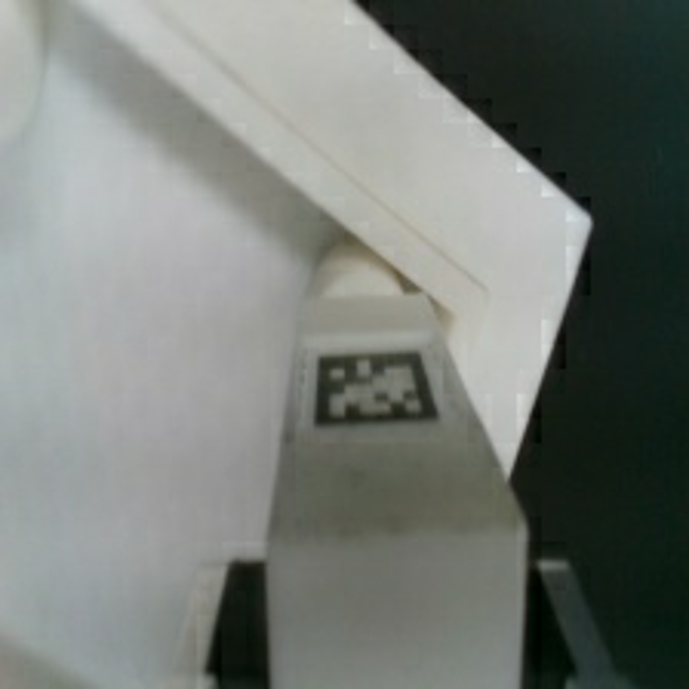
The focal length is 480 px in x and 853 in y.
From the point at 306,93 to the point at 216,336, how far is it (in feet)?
0.193

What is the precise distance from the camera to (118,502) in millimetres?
163

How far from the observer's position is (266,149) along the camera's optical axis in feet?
0.393

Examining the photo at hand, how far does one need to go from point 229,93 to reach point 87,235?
61 millimetres

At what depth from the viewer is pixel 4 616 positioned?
168mm

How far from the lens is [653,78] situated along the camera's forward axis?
0.487 ft

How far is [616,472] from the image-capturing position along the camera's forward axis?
0.171 m

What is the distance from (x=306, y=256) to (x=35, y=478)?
99mm

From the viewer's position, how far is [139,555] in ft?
0.547

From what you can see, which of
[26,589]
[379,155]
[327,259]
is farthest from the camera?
[26,589]

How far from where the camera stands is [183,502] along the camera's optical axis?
0.164 meters

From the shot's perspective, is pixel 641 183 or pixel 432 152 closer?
pixel 432 152

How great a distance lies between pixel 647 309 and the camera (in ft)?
0.529

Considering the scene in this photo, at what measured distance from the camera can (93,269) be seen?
0.149 meters

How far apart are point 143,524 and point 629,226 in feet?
0.554

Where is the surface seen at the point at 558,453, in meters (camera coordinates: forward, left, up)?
(0.169, -0.072, -0.022)

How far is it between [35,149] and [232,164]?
57mm

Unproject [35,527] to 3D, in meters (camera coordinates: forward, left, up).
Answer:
(0.163, 0.105, -0.036)

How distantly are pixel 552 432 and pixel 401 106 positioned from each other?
9.0 centimetres

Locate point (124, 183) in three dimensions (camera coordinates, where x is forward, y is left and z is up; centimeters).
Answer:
(14.5, 6.7, 2.6)

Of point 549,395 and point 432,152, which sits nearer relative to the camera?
point 432,152

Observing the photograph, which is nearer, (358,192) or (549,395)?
(358,192)

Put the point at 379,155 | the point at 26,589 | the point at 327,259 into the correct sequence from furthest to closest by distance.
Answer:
1. the point at 26,589
2. the point at 327,259
3. the point at 379,155
